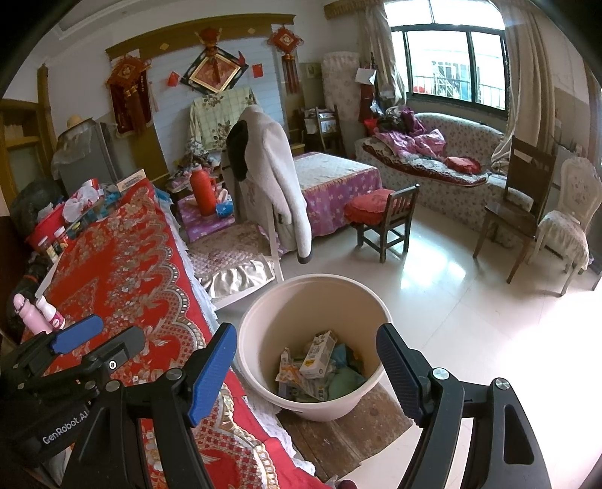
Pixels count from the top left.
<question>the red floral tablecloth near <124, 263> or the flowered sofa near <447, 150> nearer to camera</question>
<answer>In the depth comparison of the red floral tablecloth near <124, 263> and the flowered sofa near <447, 150>, the closer one is the red floral tablecloth.</answer>
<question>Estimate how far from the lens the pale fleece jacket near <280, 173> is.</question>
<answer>The depth at the pale fleece jacket near <280, 173> is 0.688 meters.</answer>
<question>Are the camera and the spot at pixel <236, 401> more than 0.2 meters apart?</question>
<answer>yes</answer>
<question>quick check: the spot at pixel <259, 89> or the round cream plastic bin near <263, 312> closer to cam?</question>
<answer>Between the spot at pixel <259, 89> and the round cream plastic bin near <263, 312>, the one more in the foreground is the round cream plastic bin near <263, 312>.</answer>
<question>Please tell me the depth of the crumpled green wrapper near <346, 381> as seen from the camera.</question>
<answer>From the viewpoint of this photo, the crumpled green wrapper near <346, 381> is 0.475 meters away.</answer>
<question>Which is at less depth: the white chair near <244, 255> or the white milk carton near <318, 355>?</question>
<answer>Weighing the white chair near <244, 255> against the white milk carton near <318, 355> for camera distance, the nearer is the white milk carton.</answer>
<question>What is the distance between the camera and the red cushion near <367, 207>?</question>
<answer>The depth at the red cushion near <367, 207> is 1.350 meters.</answer>
